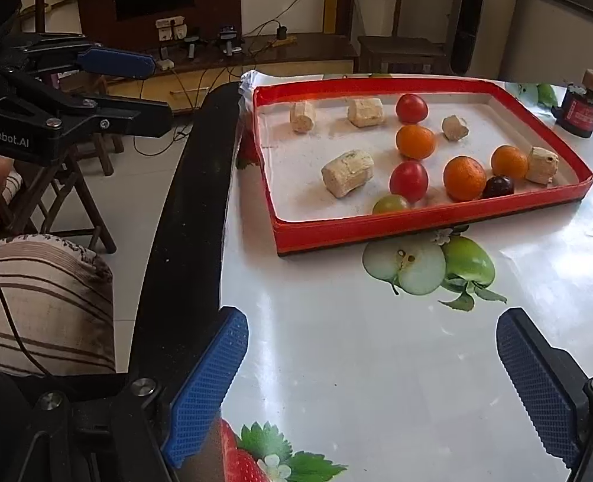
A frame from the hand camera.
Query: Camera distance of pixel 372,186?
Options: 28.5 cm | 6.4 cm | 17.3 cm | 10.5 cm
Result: 28.5 cm
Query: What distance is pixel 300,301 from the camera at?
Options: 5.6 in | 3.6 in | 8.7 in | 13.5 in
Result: 8.7 in
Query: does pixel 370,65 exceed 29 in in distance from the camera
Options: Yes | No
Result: Yes
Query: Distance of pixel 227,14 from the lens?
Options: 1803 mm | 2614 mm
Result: 1803 mm
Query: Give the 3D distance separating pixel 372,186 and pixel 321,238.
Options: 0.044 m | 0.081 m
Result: 0.081 m
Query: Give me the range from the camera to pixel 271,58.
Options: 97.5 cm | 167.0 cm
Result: 167.0 cm
